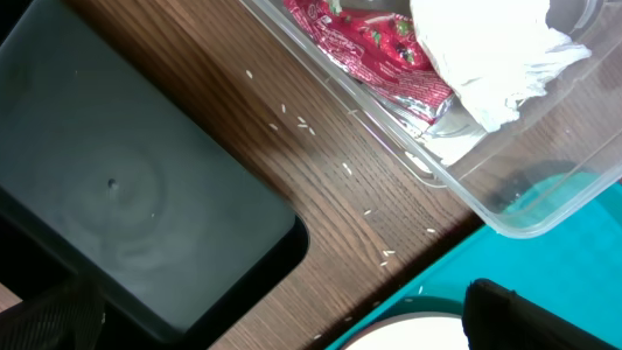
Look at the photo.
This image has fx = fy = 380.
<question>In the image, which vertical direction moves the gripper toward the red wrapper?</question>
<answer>Up.</answer>
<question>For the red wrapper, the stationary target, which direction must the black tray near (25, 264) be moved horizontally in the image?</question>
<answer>Right.</answer>
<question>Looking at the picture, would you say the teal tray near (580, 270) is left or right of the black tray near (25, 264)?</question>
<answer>Right.</answer>
